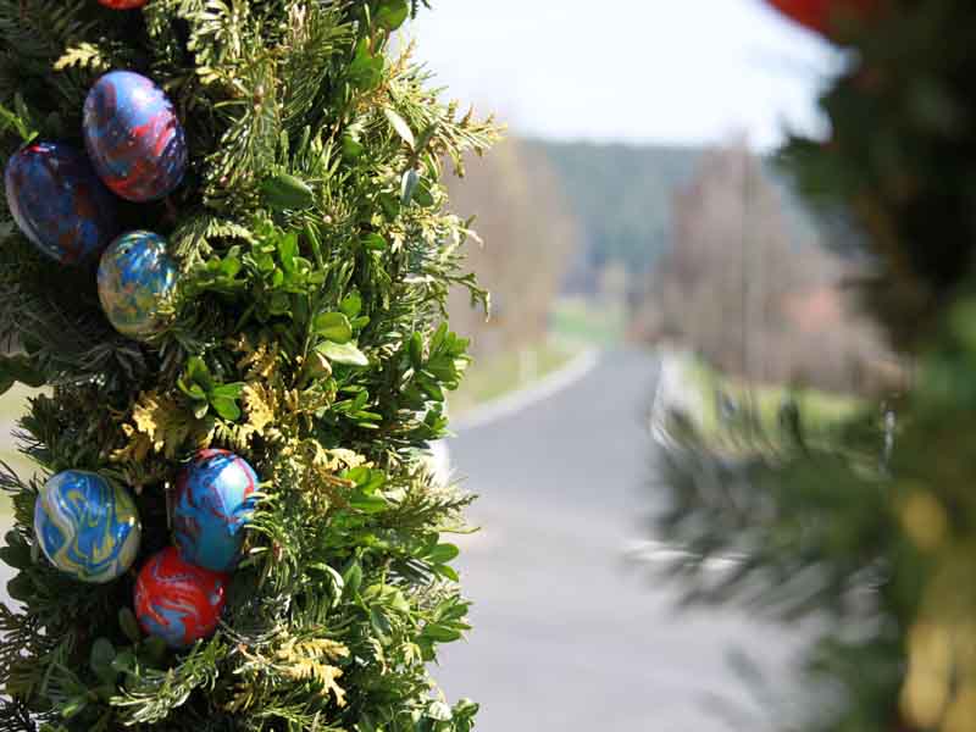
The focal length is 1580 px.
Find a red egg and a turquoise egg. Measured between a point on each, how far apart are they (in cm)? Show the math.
Red egg: pixel (178, 599), depth ≈ 71.2 cm
Turquoise egg: pixel (87, 526), depth ≈ 70.1 cm
Gap across the image ≈ 5.1 cm
Depth gap = 71.2 − 70.1 = 1.1 cm
Distance = √(gap across the image² + depth gap²) = √(5.1² + 1.1²) = 5.2 cm
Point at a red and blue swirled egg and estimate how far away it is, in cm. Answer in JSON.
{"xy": [134, 137], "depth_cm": 68.9}
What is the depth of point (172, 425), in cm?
71.3
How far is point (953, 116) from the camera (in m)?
0.403
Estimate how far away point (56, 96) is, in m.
0.746
